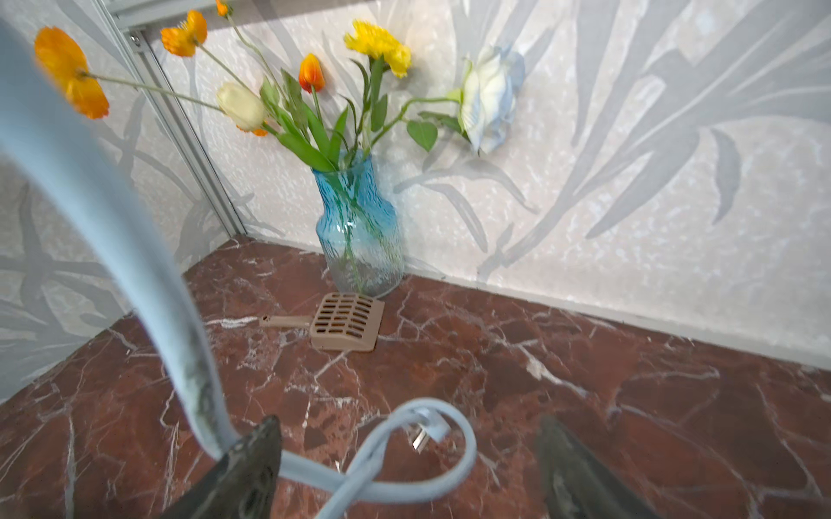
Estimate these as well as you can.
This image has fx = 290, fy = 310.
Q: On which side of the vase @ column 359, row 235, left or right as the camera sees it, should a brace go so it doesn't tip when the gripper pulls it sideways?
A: right
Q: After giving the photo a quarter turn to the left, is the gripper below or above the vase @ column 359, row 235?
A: above
